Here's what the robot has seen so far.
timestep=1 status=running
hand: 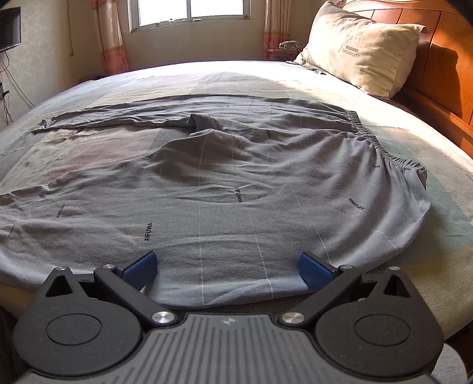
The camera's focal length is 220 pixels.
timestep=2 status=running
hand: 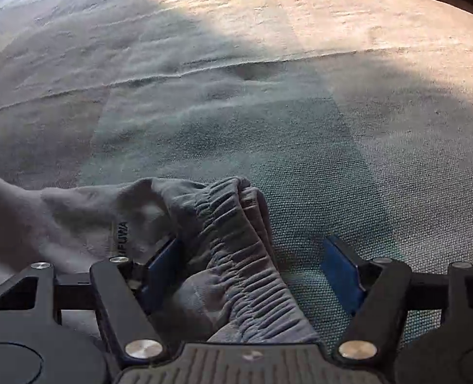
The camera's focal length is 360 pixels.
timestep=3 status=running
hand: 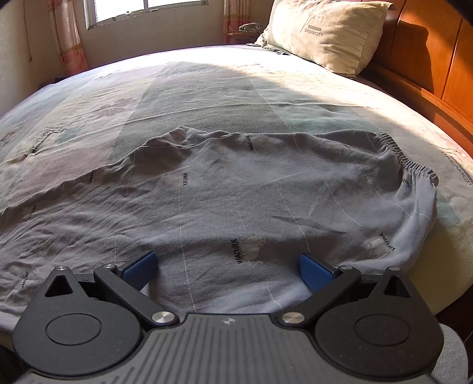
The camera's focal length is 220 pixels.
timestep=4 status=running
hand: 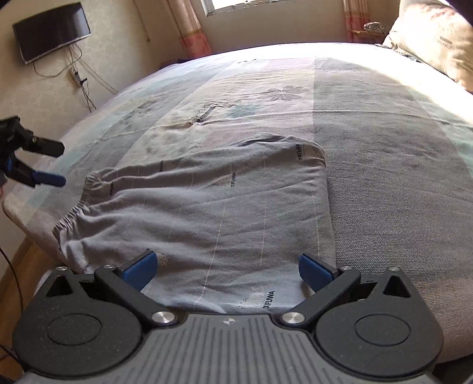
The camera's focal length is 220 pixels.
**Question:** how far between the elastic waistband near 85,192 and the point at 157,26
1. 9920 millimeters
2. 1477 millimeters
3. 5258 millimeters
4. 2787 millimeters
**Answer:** 4. 2787 millimeters

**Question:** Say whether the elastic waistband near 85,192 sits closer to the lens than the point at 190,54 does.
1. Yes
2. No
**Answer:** 1. Yes

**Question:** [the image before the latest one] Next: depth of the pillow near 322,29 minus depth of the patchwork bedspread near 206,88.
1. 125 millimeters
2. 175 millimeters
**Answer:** 1. 125 millimeters

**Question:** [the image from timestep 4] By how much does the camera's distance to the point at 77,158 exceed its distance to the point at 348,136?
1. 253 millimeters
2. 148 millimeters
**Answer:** 1. 253 millimeters

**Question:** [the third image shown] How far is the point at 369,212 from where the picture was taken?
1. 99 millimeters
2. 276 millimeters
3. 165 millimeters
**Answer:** 3. 165 millimeters

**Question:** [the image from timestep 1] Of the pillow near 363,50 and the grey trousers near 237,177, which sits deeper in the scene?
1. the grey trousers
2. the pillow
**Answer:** 2. the pillow

